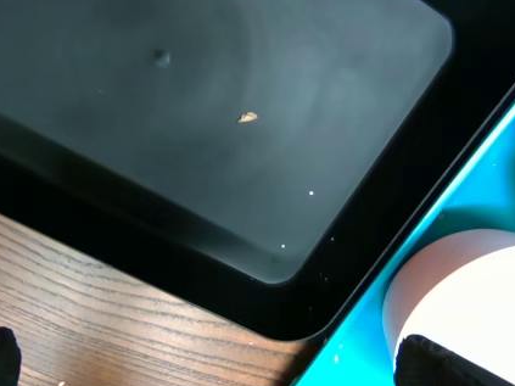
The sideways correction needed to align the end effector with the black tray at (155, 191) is 2.9 centimeters left.
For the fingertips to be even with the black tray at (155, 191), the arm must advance 12.7 centimeters.
